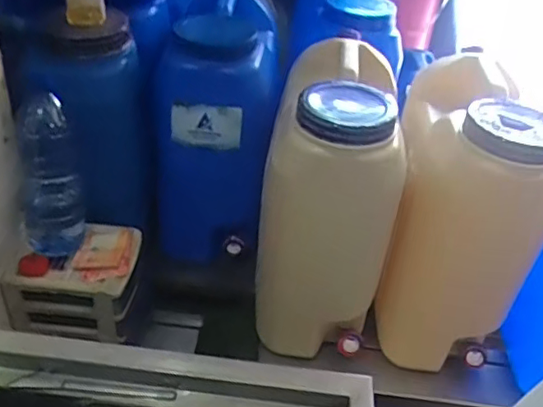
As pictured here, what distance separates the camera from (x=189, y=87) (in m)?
0.818

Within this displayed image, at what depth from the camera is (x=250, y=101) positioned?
0.828m

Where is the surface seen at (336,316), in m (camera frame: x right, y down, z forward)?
(0.095, 0.165, 0.857)

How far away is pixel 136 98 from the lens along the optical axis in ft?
2.707

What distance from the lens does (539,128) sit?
678 millimetres

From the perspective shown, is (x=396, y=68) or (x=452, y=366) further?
(x=396, y=68)

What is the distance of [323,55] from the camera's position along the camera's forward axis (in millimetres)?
802

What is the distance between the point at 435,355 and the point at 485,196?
309 millimetres

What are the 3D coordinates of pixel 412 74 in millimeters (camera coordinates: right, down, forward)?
(270, -247, 1117)

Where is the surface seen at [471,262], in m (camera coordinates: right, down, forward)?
(0.272, 0.081, 0.798)

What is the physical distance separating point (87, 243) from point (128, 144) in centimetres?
15.5

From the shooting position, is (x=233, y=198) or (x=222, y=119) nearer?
(x=222, y=119)

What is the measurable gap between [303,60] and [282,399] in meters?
0.451

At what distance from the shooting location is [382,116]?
25.87 inches

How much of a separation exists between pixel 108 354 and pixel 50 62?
0.398 m

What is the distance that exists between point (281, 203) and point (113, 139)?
281 millimetres

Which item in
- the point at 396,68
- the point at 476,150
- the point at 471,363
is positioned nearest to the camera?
the point at 476,150

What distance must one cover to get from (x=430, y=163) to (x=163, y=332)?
0.496 metres

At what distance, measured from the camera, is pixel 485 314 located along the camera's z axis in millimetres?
852

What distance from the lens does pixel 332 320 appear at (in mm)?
863

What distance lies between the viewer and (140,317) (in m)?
0.915

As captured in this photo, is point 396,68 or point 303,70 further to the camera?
point 396,68

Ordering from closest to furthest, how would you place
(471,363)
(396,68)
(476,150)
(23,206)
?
(476,150), (23,206), (471,363), (396,68)
